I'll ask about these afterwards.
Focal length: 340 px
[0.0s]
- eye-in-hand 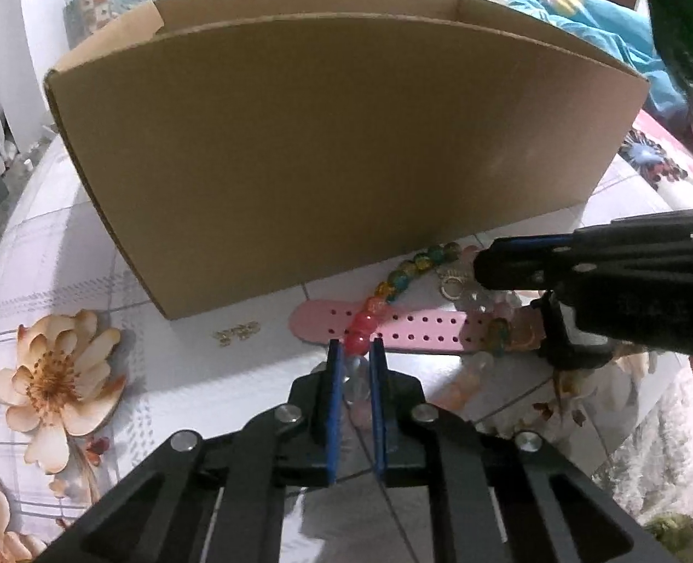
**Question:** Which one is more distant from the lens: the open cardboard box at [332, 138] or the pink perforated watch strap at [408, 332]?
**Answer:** the pink perforated watch strap

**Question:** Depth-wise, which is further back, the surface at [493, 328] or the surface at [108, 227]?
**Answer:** the surface at [493, 328]

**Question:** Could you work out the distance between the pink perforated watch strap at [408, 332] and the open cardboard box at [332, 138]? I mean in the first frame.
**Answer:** about 3.4 inches

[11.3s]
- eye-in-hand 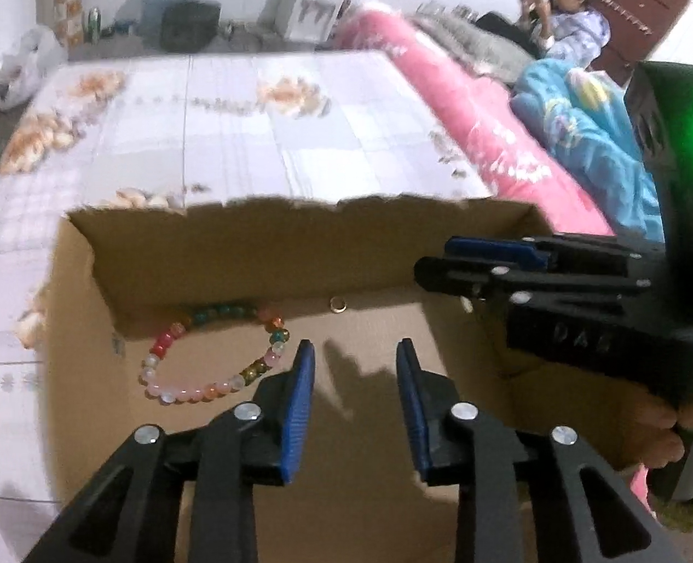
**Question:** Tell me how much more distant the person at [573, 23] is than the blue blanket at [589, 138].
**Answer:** about 19.1 inches

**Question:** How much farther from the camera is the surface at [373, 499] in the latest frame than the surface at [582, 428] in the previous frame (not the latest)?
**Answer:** 3.0 inches

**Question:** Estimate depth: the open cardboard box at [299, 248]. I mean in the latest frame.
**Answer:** about 7.6 inches

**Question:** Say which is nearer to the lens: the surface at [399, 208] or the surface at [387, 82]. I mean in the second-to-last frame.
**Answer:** the surface at [387, 82]

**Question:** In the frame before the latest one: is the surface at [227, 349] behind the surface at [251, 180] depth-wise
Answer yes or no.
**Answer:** yes

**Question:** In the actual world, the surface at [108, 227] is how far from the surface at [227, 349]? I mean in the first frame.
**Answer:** about 2.7 inches

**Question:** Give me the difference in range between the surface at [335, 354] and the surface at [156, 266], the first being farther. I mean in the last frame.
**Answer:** about 2.9 inches

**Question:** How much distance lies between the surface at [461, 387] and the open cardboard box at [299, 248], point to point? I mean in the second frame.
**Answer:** about 6.8 inches

